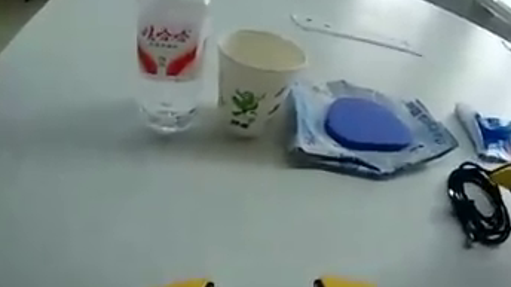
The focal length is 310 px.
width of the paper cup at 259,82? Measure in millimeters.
roughly 64 mm
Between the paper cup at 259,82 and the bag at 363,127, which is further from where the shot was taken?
the bag
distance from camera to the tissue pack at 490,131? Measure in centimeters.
roughly 38.9 cm
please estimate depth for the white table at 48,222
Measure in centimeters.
roughly 18.4 cm
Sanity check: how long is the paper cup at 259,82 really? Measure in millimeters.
roughly 94 mm
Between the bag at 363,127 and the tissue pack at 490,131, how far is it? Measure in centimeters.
roughly 25.0 cm
